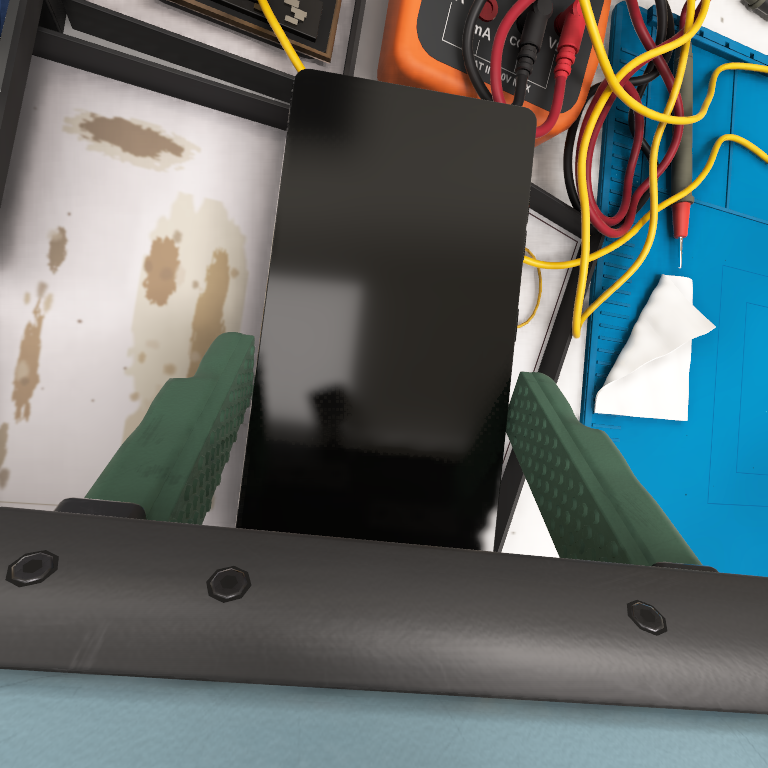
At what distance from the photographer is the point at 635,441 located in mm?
255

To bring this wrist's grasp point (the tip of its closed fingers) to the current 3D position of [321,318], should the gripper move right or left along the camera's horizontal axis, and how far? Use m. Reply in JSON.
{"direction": "left", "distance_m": 0.019}

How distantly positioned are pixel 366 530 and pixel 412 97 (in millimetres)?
133

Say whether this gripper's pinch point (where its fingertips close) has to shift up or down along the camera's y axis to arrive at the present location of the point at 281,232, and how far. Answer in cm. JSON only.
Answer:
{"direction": "up", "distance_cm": 4.5}

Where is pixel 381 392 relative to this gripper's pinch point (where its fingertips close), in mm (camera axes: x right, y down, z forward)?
(-1, 3, -2)

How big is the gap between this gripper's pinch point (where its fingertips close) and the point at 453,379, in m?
0.021

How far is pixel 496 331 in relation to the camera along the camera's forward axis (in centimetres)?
15.5

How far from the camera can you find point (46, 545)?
57 millimetres

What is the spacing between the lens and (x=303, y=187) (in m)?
0.151

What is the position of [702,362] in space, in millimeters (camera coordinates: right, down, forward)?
(171, -12, 271)

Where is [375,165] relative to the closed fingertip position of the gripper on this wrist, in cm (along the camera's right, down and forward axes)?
(-0.3, -6.6, 0.1)

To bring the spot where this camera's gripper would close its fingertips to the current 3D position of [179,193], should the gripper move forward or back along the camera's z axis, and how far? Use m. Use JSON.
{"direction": "forward", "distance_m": 0.037}

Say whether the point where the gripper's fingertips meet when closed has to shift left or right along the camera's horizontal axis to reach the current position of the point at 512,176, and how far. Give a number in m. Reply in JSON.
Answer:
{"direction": "right", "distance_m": 0.040}

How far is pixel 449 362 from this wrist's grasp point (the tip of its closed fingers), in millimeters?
20

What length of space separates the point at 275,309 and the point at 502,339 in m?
0.069

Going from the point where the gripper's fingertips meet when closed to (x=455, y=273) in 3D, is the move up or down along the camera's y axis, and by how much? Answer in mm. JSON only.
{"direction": "up", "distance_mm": 33}

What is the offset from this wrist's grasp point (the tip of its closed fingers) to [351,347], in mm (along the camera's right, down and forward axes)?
(-10, -10, -2)

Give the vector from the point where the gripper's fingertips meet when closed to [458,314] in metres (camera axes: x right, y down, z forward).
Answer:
(0.022, -0.021, 0.002)

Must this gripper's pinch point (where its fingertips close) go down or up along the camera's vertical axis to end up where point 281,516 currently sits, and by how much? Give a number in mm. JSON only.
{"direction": "down", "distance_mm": 39}

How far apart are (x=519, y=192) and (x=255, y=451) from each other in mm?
114
